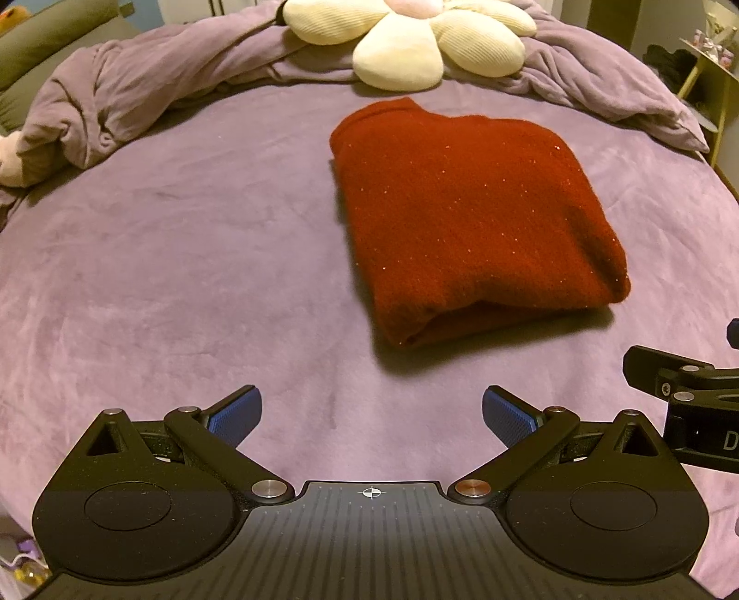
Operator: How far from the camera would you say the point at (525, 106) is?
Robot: About 19 in
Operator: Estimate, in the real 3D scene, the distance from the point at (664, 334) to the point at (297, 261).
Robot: About 14 in
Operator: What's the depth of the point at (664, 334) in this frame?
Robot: About 10 in
